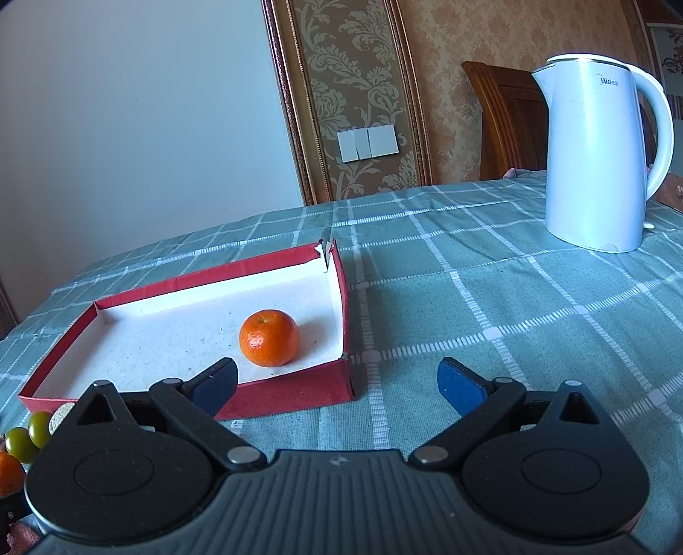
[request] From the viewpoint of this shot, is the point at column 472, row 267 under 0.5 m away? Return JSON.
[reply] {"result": true}
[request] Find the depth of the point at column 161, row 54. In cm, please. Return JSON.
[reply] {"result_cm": 64.1}
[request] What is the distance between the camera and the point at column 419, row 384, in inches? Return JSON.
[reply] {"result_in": 7.5}
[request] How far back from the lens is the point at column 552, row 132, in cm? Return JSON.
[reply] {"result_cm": 29.6}
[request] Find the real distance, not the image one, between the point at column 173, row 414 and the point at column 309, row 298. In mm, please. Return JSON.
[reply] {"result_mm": 240}
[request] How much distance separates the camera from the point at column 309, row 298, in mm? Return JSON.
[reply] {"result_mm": 307}
